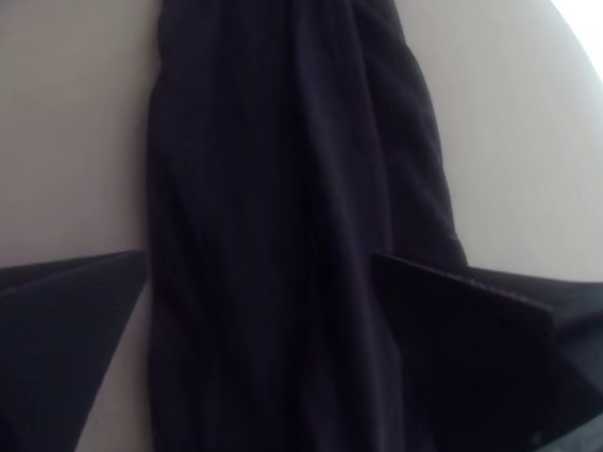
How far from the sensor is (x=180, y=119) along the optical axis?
0.21 m

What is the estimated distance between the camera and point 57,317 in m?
0.06

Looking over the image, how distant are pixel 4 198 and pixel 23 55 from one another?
0.456 feet

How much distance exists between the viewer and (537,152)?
0.741 feet

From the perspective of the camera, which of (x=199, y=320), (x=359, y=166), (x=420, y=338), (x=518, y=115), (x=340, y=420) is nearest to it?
(x=420, y=338)

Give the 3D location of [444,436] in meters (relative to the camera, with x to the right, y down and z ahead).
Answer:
(0.036, 0.053, 0.075)

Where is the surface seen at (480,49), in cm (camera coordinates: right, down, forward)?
(15.0, -13.5, 24.6)

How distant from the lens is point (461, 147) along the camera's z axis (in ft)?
0.73

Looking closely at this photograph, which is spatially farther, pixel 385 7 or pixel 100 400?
pixel 385 7

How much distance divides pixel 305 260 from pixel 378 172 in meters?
0.07

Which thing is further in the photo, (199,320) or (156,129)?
(156,129)

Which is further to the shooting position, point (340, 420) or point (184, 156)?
point (184, 156)

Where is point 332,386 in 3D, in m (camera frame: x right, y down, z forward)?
(0.016, 0.077, 0.162)

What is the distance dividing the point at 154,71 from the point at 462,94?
0.22m

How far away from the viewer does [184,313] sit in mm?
179

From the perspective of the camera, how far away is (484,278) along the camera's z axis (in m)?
0.07

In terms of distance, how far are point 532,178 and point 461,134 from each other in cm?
6.4

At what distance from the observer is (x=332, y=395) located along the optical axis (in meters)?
0.16

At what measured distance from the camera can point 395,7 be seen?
0.802 feet

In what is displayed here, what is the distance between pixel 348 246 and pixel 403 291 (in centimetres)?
9.3

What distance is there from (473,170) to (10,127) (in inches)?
13.34

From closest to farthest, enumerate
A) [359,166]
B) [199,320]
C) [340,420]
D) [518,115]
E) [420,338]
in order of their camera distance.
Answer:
1. [420,338]
2. [340,420]
3. [199,320]
4. [359,166]
5. [518,115]

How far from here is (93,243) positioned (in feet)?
0.63
